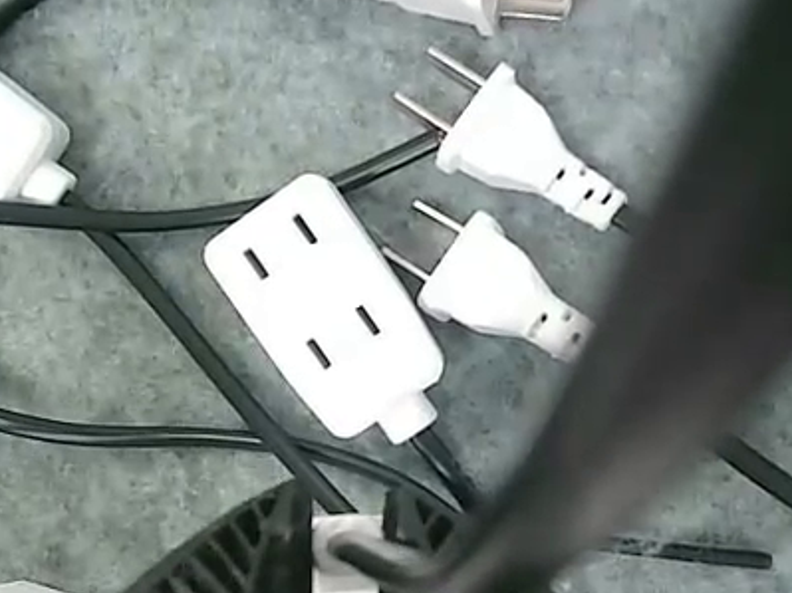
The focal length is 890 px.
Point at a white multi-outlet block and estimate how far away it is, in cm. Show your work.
Position in the image: (300, 270)
Endpoints: (256, 206), (414, 432)
Size in pixels = √((414 − 256)² + (432 − 206)²) = 276 px
Actual size ≈ 5.7 cm
Depth = focal length × actual size ÷ size in pixels = 890 × 5.7 ÷ 276 = 18.4 cm
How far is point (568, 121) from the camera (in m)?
0.196
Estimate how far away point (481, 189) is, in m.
0.198
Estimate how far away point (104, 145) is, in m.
0.210
